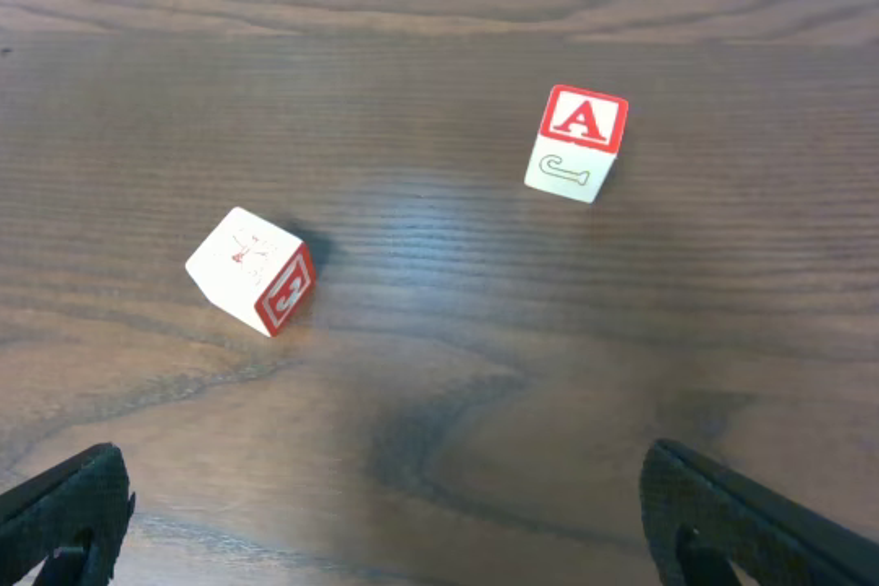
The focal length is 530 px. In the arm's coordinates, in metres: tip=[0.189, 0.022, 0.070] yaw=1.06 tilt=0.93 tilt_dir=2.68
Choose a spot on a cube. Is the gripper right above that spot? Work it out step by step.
Cube: pixel (248, 267)
Going straight down, the gripper lands at: (390, 526)
Error right in the picture ≈ -0.047 m
Error up in the picture ≈ 0.077 m
Picture right, in the arm's axes = (cos(yaw), sin(yaw)) = (cos(1.06), sin(1.06)) = (0.489, 0.872)
Picture up, in the arm's axes = (-sin(yaw), cos(yaw)) = (-0.872, 0.489)
Move = error right * picture right + error up * picture up = -0.047 * (0.489, 0.872) + 0.077 * (-0.872, 0.489) = (-0.090, -0.003) m
Goal = tip + move = (0.189, 0.022) + (-0.090, -0.003) = (0.099, 0.019) m
Length of the move = sqrt((-0.090)^2 + (-0.003)^2) = 0.090 m
Lined up (within 0.02 m)? 0.090 >= 0.02, so no
